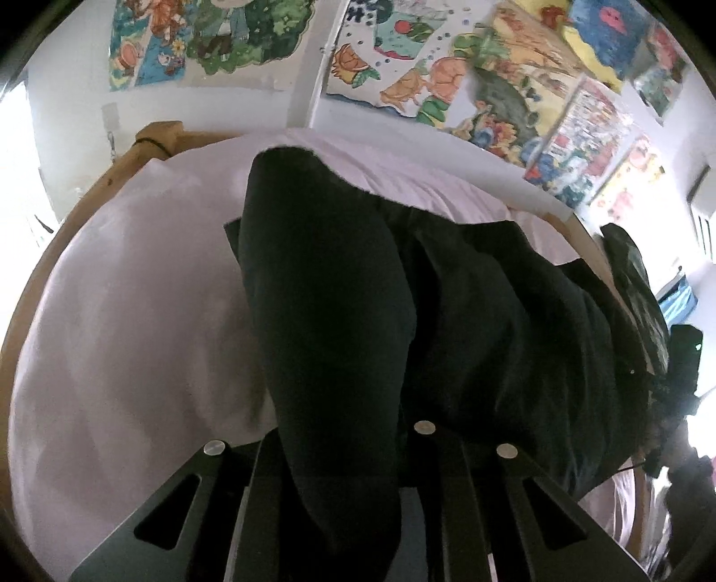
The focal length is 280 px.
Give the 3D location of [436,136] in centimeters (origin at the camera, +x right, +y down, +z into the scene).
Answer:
(17.1, -36.8, 51.1)

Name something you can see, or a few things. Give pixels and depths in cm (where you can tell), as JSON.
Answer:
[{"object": "large black garment", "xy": [448, 323]}, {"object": "pale pink sheet", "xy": [134, 314], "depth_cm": 17.8}]

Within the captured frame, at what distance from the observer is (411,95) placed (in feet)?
1.402

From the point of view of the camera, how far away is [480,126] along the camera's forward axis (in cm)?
48.1

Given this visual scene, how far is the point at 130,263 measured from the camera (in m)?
0.199

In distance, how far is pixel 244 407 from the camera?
18.0cm

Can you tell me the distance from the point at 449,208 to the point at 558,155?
1.347 ft

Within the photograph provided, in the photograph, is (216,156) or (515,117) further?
(515,117)

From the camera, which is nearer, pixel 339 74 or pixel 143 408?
pixel 143 408

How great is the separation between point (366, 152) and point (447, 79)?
0.245 meters

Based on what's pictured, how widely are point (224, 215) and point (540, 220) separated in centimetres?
69.0

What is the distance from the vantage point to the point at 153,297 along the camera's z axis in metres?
0.194

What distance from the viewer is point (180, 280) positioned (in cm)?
21.5

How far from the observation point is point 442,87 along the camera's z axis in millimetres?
410

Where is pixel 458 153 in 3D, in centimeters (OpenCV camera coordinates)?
(23.3, -34.9, 54.4)

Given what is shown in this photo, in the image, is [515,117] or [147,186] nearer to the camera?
[147,186]

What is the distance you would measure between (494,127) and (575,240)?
40.3 cm

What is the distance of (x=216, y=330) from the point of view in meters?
0.206
